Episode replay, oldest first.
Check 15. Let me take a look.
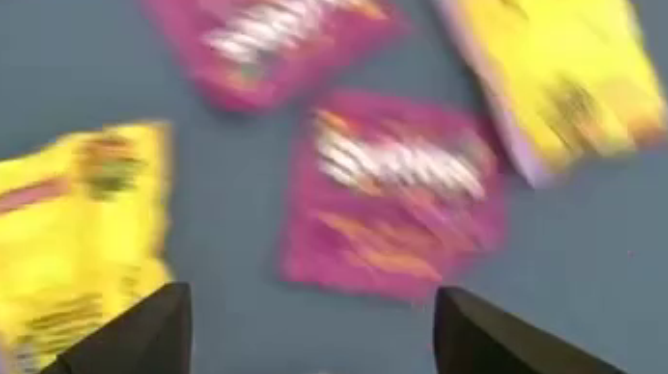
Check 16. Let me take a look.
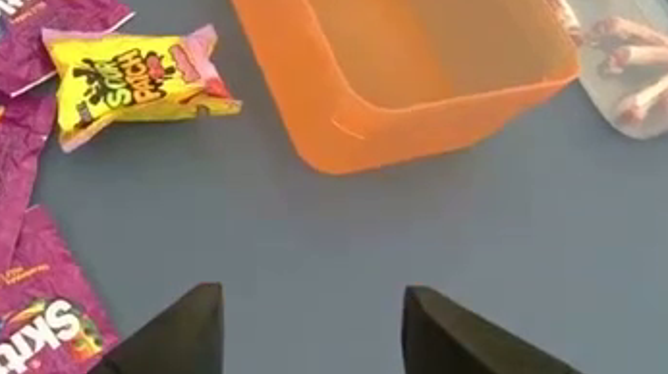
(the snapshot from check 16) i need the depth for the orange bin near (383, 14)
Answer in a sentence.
The camera's distance to the orange bin near (383, 14) comes out to 36.3cm.
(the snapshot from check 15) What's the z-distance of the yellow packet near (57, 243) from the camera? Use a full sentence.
The distance from the camera to the yellow packet near (57, 243) is 18.2cm.
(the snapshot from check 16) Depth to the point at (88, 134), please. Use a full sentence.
The distance between the lens and the point at (88, 134) is 24.3cm.
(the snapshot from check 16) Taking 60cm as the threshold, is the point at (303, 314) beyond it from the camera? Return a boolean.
false
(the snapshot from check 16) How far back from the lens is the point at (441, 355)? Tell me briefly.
Measured from the camera, the point at (441, 355) is 9.1cm away.
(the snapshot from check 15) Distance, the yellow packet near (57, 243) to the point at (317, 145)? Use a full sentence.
The 3D distance between the yellow packet near (57, 243) and the point at (317, 145) comes to 9.5cm.
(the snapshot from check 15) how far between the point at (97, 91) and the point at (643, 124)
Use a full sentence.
A string stretched from the point at (97, 91) to the point at (643, 124) would measure 21.0cm.
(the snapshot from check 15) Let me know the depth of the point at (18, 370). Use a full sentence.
The camera sees the point at (18, 370) at a depth of 18.0cm.
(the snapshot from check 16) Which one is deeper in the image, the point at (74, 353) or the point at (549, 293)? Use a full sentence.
Measured from the camera, the farther of the point at (549, 293) and the point at (74, 353) is the point at (549, 293).
